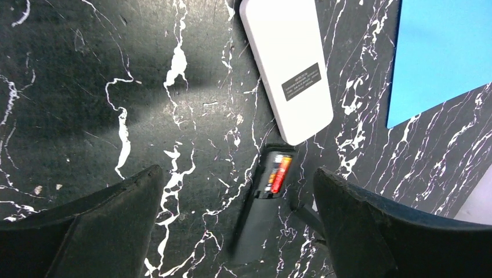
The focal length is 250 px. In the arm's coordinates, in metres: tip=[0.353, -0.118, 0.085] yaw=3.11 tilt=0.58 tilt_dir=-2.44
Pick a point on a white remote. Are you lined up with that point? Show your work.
White remote: at (279, 21)
Where the gripper would land: (201, 126)
Error right in the picture: about 0.056 m
Error up in the picture: about 0.077 m
Picture right, in the arm's axes = (cos(yaw), sin(yaw)) = (cos(3.11), sin(3.11)) = (-1.000, 0.032)
Picture up, in the arm's axes = (-sin(yaw), cos(yaw)) = (-0.032, -1.000)
Move = error right * picture right + error up * picture up = 0.056 * (-1.000, 0.032) + 0.077 * (-0.032, -1.000) = (-0.058, -0.075) m
Goal = tip + move = (0.353, -0.118) + (-0.058, -0.075) = (0.295, -0.193) m
Distance to move = sqrt((-0.058)^2 + (-0.075)^2) = 0.095 m
Lined up (within 0.02 m)? 0.095 >= 0.02, so no
